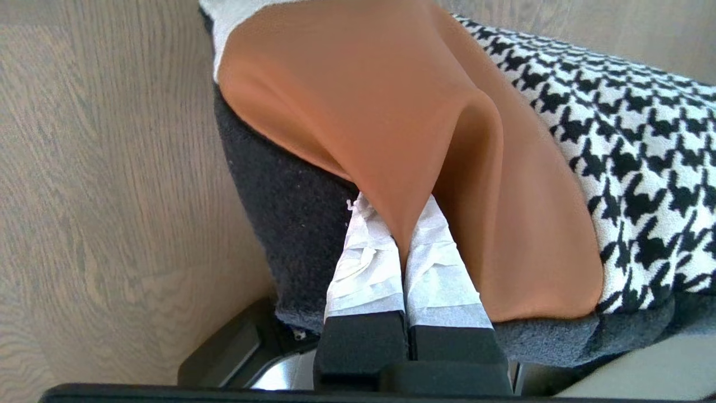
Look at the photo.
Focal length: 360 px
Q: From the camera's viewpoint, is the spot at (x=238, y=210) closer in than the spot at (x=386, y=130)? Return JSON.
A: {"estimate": false}
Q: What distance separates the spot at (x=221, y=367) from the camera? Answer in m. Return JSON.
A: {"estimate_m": 0.366}
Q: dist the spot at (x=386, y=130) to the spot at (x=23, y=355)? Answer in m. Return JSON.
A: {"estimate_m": 0.588}
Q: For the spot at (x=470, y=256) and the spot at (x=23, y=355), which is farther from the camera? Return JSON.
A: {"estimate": "spot at (x=23, y=355)"}
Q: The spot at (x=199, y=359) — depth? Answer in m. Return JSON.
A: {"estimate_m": 0.467}
